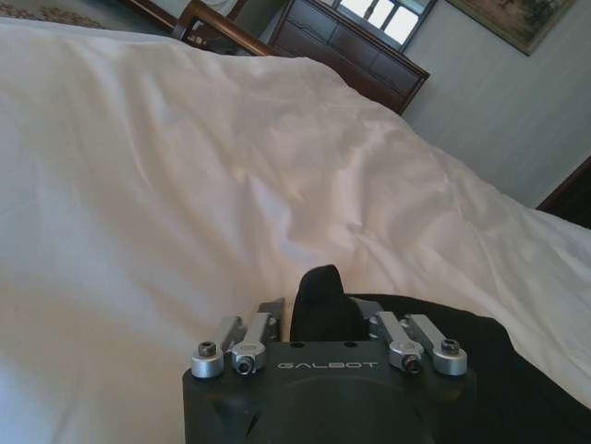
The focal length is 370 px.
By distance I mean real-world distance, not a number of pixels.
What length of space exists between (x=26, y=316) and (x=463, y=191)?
829mm

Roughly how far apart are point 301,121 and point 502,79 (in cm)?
306.2

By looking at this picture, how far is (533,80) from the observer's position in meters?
2.856

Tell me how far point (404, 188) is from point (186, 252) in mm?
408

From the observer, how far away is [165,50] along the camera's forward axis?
14.13 inches

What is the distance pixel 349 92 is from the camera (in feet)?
3.877

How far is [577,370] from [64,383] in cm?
38.5

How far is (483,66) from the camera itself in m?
2.881

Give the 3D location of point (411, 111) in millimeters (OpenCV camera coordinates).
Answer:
(972, -989, 3114)

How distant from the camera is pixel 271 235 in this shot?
0.821 feet

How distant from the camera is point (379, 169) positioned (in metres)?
0.538

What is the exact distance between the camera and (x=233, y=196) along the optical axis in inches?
9.96

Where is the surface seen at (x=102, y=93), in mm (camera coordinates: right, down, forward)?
(-116, -79, 216)

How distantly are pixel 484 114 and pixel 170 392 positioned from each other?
3448 millimetres

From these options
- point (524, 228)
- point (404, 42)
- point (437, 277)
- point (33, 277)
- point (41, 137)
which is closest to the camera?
point (33, 277)

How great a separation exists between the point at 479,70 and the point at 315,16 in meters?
1.399

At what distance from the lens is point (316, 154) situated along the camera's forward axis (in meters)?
0.450

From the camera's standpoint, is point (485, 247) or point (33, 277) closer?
point (33, 277)

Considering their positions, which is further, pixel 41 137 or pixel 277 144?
pixel 277 144

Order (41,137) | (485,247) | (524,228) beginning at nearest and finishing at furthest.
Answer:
(41,137)
(485,247)
(524,228)

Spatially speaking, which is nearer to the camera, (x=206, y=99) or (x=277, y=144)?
(x=206, y=99)

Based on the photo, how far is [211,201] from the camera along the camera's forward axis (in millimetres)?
234

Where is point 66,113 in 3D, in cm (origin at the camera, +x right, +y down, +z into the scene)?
(-11.4, -5.6, 17.8)
